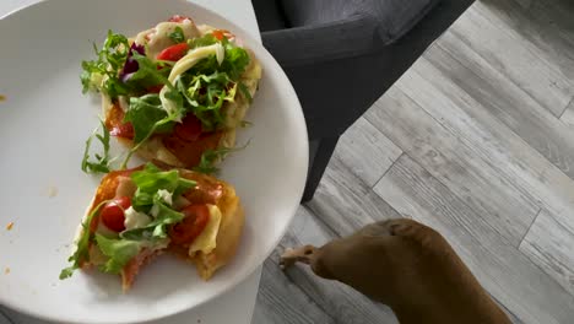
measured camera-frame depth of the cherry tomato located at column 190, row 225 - 24.6 inches.
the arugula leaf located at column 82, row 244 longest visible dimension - 2.4 inches.
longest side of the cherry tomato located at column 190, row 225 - 1.4 inches.
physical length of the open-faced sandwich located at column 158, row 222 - 4.8 inches.
